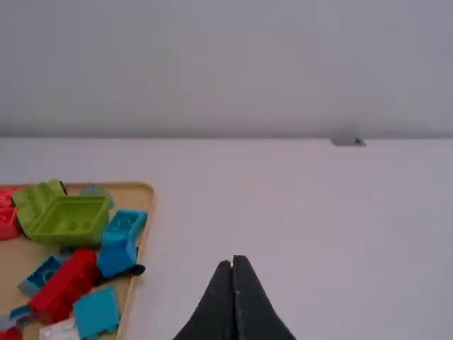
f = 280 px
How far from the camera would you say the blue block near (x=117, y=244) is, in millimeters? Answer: Roughly 298 millimeters.
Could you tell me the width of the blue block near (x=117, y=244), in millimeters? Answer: About 40 millimeters across.
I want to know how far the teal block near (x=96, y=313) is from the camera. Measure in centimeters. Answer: I'd estimate 23.8 centimeters.
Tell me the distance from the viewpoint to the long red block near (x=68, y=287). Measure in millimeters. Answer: About 252 millimeters.
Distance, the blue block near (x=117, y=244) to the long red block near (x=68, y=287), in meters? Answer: About 0.060 meters apart.
